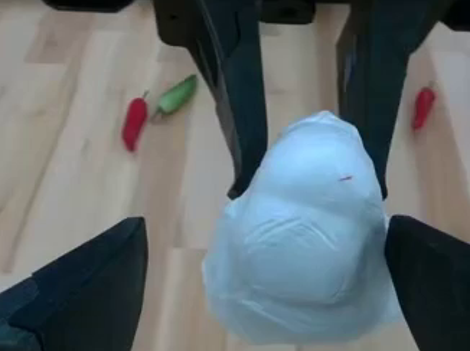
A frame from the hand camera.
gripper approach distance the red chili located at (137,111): 28.8 cm
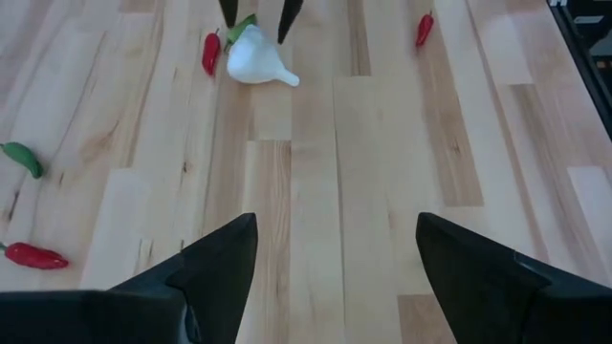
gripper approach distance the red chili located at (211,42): 27.5 cm
